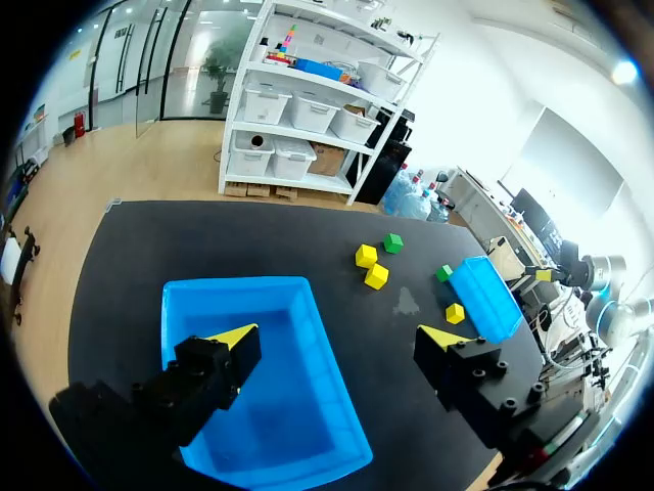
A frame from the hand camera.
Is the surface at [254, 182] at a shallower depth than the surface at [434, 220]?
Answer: yes
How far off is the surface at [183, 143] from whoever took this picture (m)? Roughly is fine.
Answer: about 1.6 m
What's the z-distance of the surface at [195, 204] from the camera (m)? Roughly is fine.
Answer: about 0.3 m
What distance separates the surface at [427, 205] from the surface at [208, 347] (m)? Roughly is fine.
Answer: about 1.9 m
